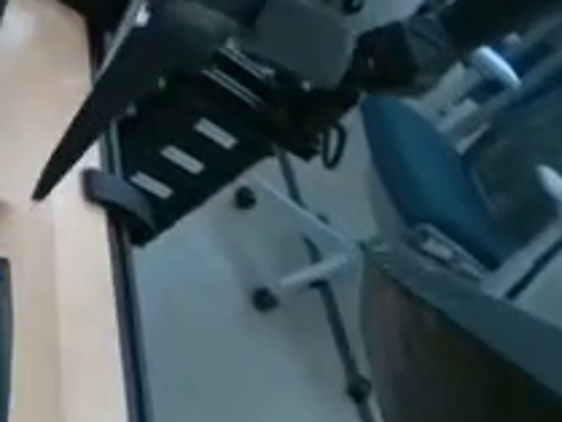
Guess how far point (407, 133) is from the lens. 242.1 cm
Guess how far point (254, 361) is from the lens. 220.2 cm
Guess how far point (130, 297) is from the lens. 52.3 cm
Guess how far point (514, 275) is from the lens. 234.2 cm
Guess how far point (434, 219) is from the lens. 221.5 cm
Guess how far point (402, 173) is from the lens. 227.4 cm
